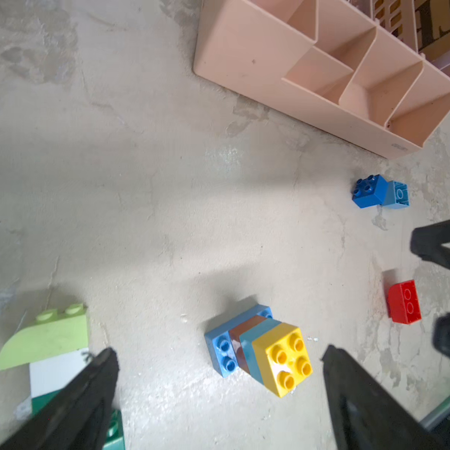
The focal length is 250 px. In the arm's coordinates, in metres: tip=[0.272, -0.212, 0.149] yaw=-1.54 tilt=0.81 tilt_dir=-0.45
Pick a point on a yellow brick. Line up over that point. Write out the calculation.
Yellow brick: at (279, 347)
Where the gripper would land: (158, 317)
Gap right in the picture: about 0.068 m
Gap up in the picture: about -0.014 m
Picture right, in the arm's axes = (cos(yaw), sin(yaw)) = (cos(-1.54), sin(-1.54)) = (0.031, -1.000)
Picture up, in the arm's axes = (-sin(yaw), cos(yaw)) = (1.000, 0.031)
Move = gap right * picture right + gap up * picture up = 0.068 * (0.031, -1.000) + (-0.014) * (1.000, 0.031) = (-0.012, -0.068) m
New position = tip + move = (0.272, -0.212) + (-0.012, -0.068) = (0.260, -0.280) m
Length of the move = sqrt((-0.012)^2 + (-0.068)^2) = 0.069 m
Already lined up (within 0.02 m)? 0.069 >= 0.02, so no
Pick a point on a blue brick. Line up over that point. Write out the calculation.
Blue brick: at (369, 191)
Where the gripper would land: (158, 317)
Gap right in the picture: about 0.249 m
Gap up in the picture: about 0.129 m
Picture right, in the arm's axes = (cos(yaw), sin(yaw)) = (cos(-1.54), sin(-1.54)) = (0.031, -1.000)
Picture up, in the arm's axes = (-sin(yaw), cos(yaw)) = (1.000, 0.031)
Move = gap right * picture right + gap up * picture up = 0.249 * (0.031, -1.000) + 0.129 * (1.000, 0.031) = (0.137, -0.245) m
New position = tip + move = (0.272, -0.212) + (0.137, -0.245) = (0.409, -0.457) m
Length of the move = sqrt(0.137^2 + (-0.245)^2) = 0.281 m
Already lined up (within 0.02 m)? 0.281 >= 0.02, so no
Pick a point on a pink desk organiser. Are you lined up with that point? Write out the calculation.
Pink desk organiser: at (329, 81)
Where the gripper would land: (158, 317)
Gap right in the picture: about 0.160 m
Gap up in the picture: about 0.226 m
Picture right, in the arm's axes = (cos(yaw), sin(yaw)) = (cos(-1.54), sin(-1.54)) = (0.031, -1.000)
Picture up, in the arm's axes = (-sin(yaw), cos(yaw)) = (1.000, 0.031)
Move = gap right * picture right + gap up * picture up = 0.160 * (0.031, -1.000) + 0.226 * (1.000, 0.031) = (0.231, -0.153) m
New position = tip + move = (0.272, -0.212) + (0.231, -0.153) = (0.503, -0.365) m
Length of the move = sqrt(0.231^2 + (-0.153)^2) = 0.277 m
Lined up (within 0.02 m)? 0.277 >= 0.02, so no
